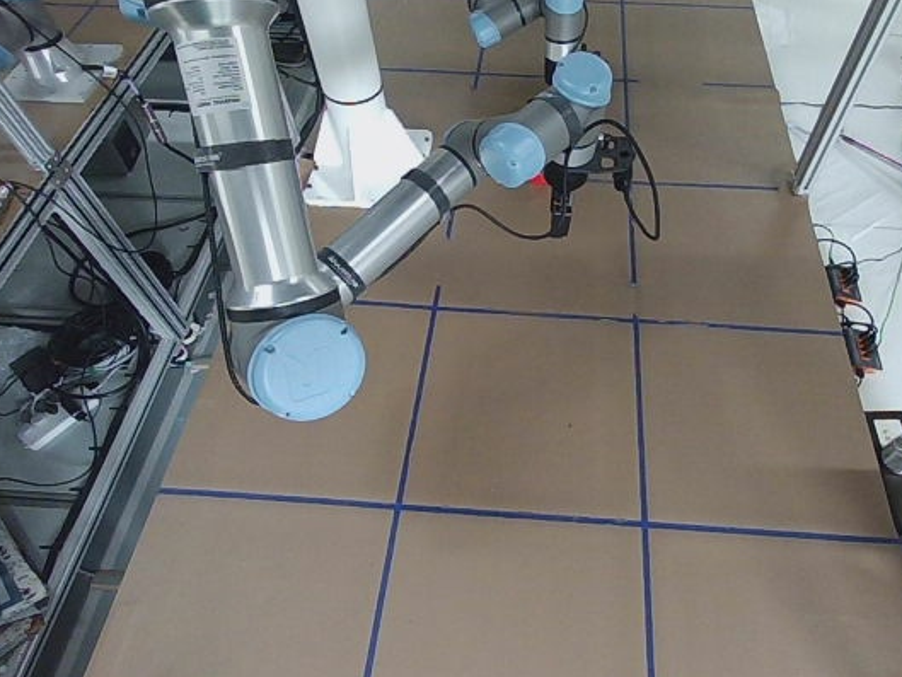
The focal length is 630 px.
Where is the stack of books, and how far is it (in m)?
(9, 601), 1.530 m
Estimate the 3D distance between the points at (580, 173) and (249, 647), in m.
0.846
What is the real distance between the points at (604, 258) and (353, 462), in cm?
65.8
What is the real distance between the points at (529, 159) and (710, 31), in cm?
138.8
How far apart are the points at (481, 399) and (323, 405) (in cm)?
50.3
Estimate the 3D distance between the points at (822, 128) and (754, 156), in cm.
22.4
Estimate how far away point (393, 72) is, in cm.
171.2
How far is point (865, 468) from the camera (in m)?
1.063
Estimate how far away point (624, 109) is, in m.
1.627
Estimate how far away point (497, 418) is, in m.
1.118
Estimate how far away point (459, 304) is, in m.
1.263
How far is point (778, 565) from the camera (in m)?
0.972
